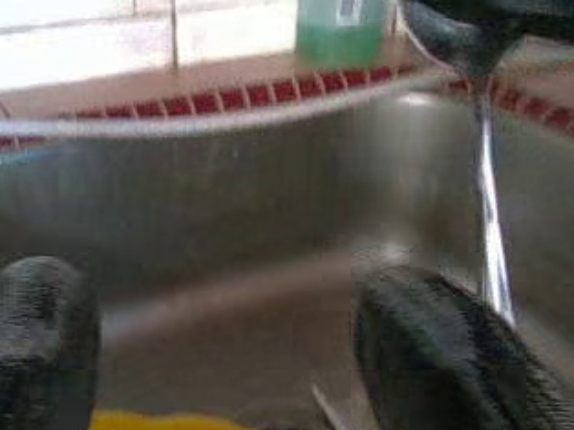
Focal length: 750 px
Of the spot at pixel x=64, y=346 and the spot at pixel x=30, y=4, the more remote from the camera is the spot at pixel x=30, y=4.
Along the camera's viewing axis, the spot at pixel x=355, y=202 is 21.8 in out.
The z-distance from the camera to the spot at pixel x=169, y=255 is 19.4 in.
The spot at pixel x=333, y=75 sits 21.2 in from the camera.
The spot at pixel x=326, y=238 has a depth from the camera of 22.0 in.
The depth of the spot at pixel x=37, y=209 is 16.8 in.
